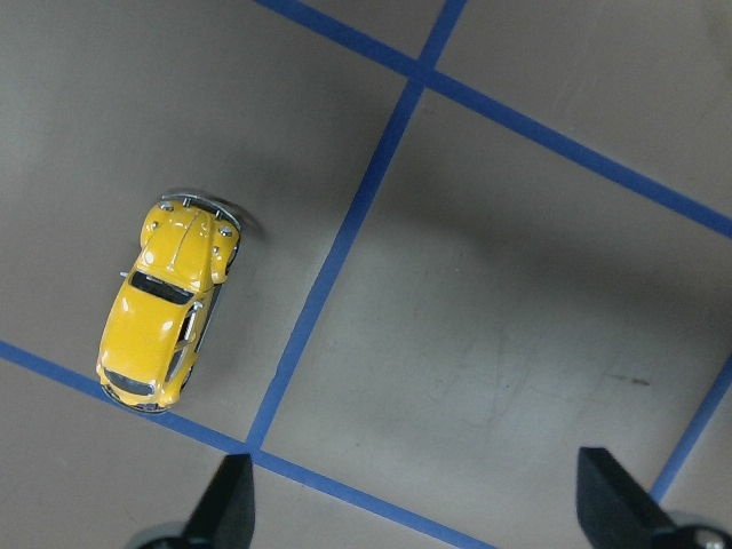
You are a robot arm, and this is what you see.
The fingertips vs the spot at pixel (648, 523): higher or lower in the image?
Higher.
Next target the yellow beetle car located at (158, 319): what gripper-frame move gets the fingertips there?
11.8 centimetres to the left, 2.4 centimetres up and 10.5 centimetres forward.
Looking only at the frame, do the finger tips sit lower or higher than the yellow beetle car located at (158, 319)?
Lower.
